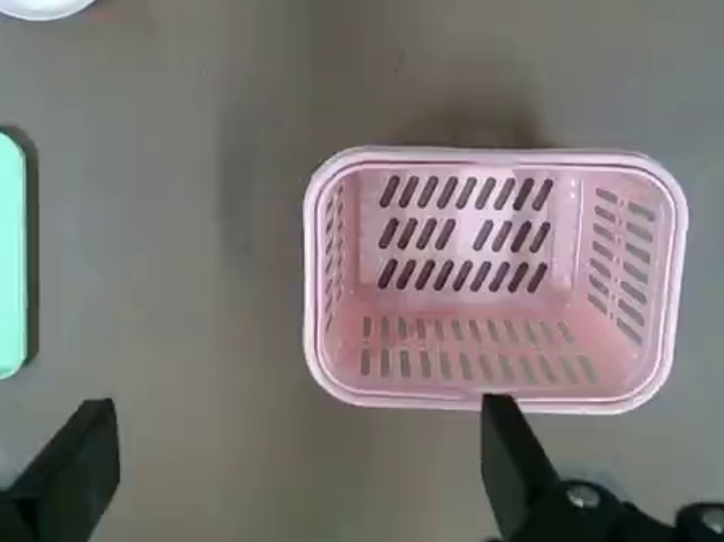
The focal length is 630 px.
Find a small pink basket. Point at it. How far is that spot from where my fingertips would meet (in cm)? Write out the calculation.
Where the fingertips would meet: pixel (304, 400), depth ≈ 15.6 cm
Small pink basket: pixel (472, 274), depth ≈ 61.3 cm
Ahead = object depth − fingertip depth = 61.3 − 15.6 = 45.7 cm
Right of the fingertips ≈ 13.9 cm
Down from the fingertips ≈ 3.7 cm
Straight-line distance = √(ahead² + right² + down²) = √(45.7² + 13.9² + 3.7²) = 47.9 cm
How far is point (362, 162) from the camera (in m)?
0.446
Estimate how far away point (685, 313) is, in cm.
60.1
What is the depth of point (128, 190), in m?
0.623
